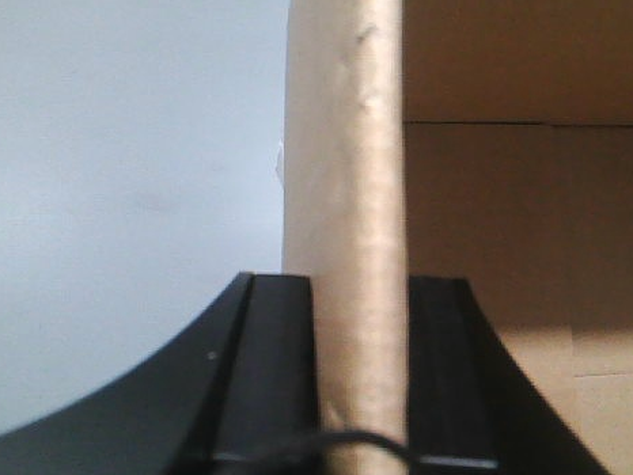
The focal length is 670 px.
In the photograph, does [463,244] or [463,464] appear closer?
[463,464]

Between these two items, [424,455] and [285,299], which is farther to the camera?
[285,299]

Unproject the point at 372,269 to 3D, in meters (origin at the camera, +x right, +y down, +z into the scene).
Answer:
(0.007, 0.004, 0.088)

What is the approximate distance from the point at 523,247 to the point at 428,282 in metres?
0.248

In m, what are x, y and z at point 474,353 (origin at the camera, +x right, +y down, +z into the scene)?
(0.021, 0.016, 0.091)

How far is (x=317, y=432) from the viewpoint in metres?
0.085

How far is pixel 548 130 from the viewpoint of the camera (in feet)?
1.157

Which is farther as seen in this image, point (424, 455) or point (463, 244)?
point (463, 244)

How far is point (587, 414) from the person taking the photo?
32.5 cm

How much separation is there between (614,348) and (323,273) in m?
0.274

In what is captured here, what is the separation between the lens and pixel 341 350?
88 millimetres

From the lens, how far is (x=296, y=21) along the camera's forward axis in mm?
179

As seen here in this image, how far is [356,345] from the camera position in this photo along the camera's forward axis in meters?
0.085

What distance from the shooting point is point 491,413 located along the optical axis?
3.23 inches

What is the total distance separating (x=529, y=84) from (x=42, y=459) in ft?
0.888

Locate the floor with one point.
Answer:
(98, 149)

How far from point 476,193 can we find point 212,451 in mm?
282

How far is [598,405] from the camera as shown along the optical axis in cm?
32.5
